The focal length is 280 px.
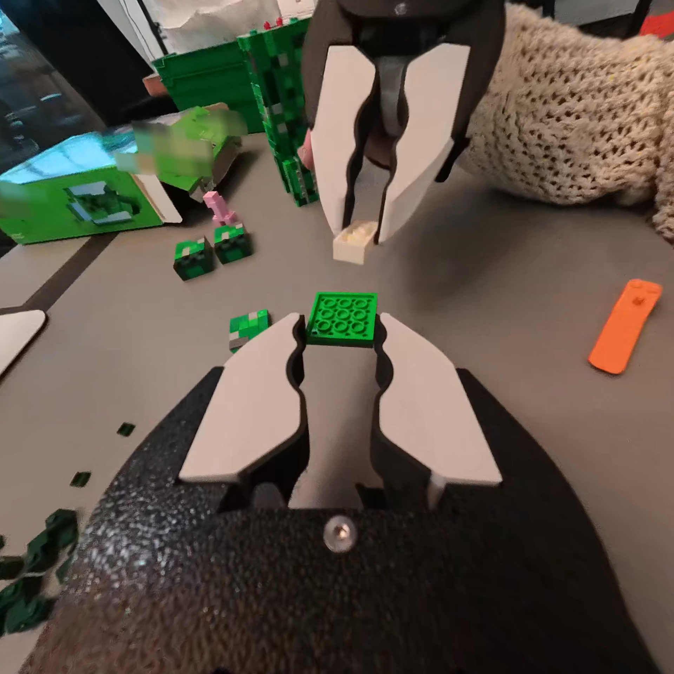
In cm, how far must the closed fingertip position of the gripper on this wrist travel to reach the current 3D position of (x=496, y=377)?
10.3

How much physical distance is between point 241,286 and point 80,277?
22.8 centimetres

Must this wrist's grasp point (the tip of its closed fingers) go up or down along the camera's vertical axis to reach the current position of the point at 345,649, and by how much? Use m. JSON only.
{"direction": "down", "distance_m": 0.051}

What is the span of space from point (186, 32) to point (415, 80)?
0.568 m

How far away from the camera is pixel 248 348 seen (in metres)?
0.102

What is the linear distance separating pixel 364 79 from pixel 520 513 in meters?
0.182

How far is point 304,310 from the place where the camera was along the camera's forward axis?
0.768 ft

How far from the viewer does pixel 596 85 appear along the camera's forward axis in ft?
0.640

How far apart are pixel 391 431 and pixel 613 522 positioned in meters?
0.126

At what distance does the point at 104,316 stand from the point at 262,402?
0.961ft

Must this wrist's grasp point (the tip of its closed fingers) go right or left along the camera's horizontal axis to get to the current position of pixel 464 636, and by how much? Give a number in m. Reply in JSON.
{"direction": "right", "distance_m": 0.017}

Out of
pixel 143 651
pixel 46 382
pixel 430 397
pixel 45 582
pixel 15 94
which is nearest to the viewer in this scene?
pixel 143 651

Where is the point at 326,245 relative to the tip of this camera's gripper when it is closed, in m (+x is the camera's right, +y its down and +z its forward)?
(-0.011, -0.083, 0.141)

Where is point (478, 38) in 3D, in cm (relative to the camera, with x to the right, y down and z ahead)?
(6.4, -13.5, 12.8)

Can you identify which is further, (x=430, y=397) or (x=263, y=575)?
(x=430, y=397)

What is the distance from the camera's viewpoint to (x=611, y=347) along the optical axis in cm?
16.1

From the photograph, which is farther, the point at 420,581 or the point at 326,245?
the point at 326,245

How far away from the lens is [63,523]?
156 mm

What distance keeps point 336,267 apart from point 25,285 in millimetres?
399

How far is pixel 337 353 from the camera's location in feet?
0.660

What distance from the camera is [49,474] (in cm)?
18.4

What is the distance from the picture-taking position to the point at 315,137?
144mm

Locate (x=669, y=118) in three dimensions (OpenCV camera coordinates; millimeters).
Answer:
(217, -143, 185)

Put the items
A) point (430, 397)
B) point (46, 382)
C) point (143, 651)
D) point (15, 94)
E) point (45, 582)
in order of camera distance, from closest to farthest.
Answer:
point (143, 651) < point (430, 397) < point (45, 582) < point (46, 382) < point (15, 94)

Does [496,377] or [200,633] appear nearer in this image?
[200,633]

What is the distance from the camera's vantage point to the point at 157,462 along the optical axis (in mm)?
64

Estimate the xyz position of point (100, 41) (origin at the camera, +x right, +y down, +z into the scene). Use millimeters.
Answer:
(-868, -1083, 1037)
